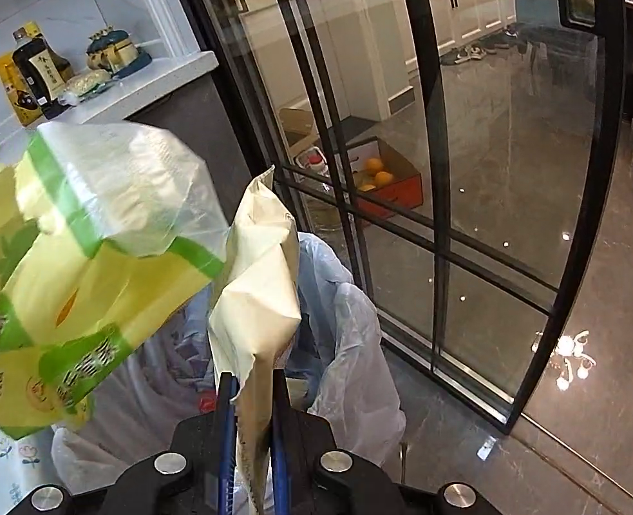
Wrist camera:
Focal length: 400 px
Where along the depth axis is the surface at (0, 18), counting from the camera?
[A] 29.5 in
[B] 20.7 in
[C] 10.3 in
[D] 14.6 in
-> A
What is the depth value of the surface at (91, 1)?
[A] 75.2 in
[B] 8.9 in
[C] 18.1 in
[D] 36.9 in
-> D
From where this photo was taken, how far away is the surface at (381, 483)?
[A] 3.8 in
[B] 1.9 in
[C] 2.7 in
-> C
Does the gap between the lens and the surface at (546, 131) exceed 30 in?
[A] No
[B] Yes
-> A
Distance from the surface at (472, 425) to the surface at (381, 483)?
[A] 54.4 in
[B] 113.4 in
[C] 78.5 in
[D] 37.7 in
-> D
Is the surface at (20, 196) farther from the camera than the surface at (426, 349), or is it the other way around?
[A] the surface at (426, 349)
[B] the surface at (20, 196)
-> A
